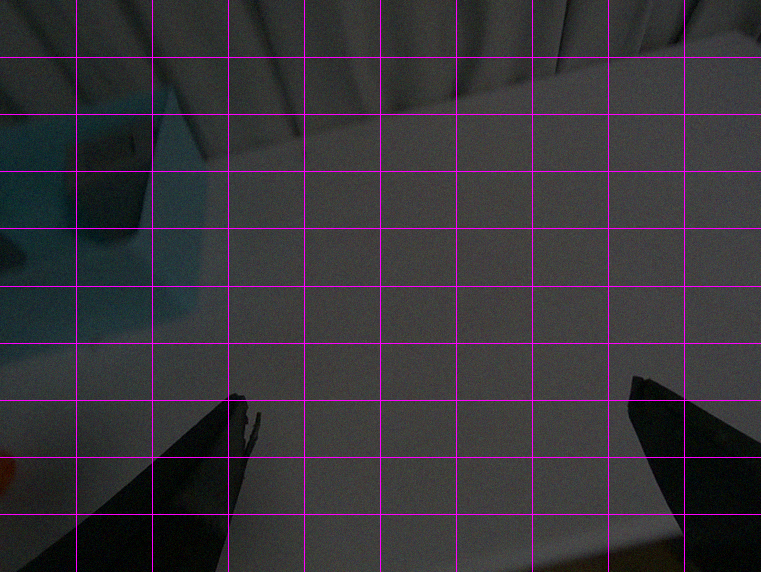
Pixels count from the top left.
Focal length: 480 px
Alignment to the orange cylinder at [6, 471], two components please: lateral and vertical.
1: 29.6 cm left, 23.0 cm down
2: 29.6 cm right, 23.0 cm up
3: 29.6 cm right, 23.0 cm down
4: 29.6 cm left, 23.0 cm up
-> 1
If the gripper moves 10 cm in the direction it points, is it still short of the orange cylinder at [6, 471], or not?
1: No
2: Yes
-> 2
